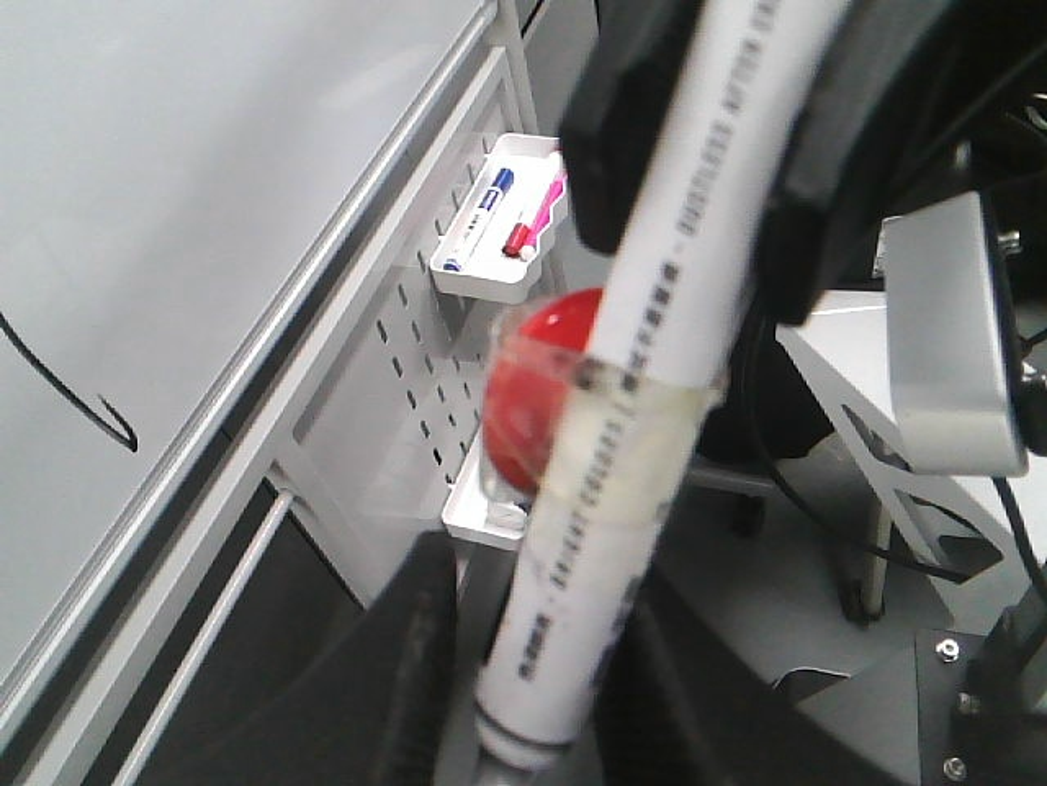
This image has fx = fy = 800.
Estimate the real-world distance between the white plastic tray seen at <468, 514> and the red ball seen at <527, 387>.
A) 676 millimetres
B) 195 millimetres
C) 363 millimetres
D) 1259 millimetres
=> A) 676 millimetres
